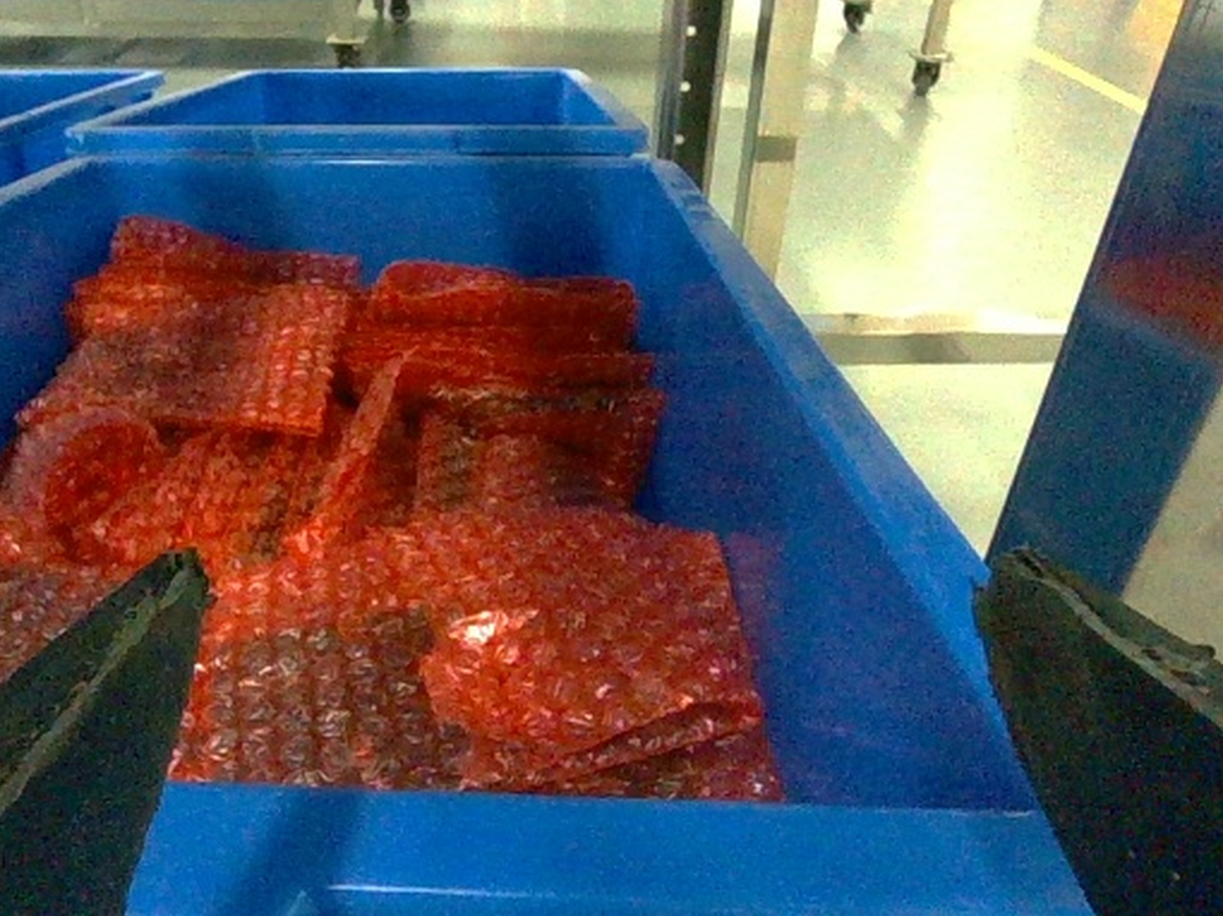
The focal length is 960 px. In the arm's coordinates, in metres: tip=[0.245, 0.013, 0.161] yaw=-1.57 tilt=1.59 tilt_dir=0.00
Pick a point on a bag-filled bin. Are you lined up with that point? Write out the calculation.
Bag-filled bin: pixel (672, 854)
Where the gripper would land if lowered straight down: (564, 851)
Offset right in the picture ≈ 0.014 m
Offset up in the picture ≈ 0.000 m
Picture right, in the arm's axes = (cos(yaw), sin(yaw)) = (cos(-1.57), sin(-1.57)) = (0.001, -1.000)
Picture up, in the arm's axes = (-sin(yaw), cos(yaw)) = (1.000, 0.001)
Move = offset right × picture right + offset up × picture up = 0.014 × (0.001, -1.000) + 0.000 × (1.000, 0.001) = (0.000, -0.014) m
Goal = tip + move = (0.245, 0.013) + (0.000, -0.014) = (0.245, -0.001) m
Length of the move = √(0.000² + (-0.014)²) = 0.014 m
Lined up (within 0.02 m)? 0.014 < 0.02, so yes
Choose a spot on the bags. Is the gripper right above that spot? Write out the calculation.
Bags: pixel (334, 533)
Where the gripper would land if lowered straight down: (564, 851)
Offset right in the picture ≈ -0.067 m
Offset up in the picture ≈ 0.179 m
Picture right, in the arm's axes = (cos(yaw), sin(yaw)) = (cos(-1.57), sin(-1.57)) = (0.001, -1.000)
Picture up, in the arm's axes = (-sin(yaw), cos(yaw)) = (1.000, 0.001)
Move = offset right × picture right + offset up × picture up = -0.067 × (0.001, -1.000) + 0.179 × (1.000, 0.001) = (0.179, 0.067) m
Goal = tip + move = (0.245, 0.013) + (0.179, 0.067) = (0.424, 0.080) m
Length of the move = √(0.179² + 0.067²) = 0.191 m
Lined up (within 0.02 m)? 0.191 ≥ 0.02, so no
